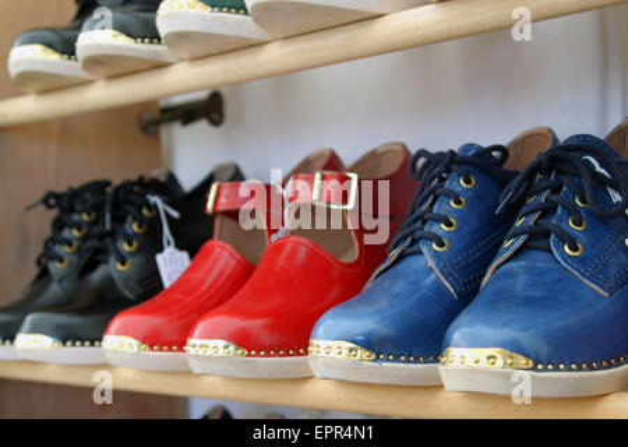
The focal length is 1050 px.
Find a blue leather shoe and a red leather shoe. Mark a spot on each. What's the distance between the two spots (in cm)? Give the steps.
Blue leather shoe: at (424, 268), depth ≈ 68.9 cm
Red leather shoe: at (203, 275), depth ≈ 80.9 cm
Offset across the image ≈ 15.9 cm
Depth offset = 80.9 − 68.9 = 12.0 cm
Straight-line distance = √(offset across the image² + depth offset²) = √(15.9² + 12.0²) = 19.9 cm
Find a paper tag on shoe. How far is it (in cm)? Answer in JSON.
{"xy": [172, 264], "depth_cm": 86.3}
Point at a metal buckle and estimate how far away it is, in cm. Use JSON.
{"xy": [320, 190], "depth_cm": 73.8}
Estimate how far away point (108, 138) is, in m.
1.060
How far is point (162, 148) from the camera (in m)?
1.116
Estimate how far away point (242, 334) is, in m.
0.699
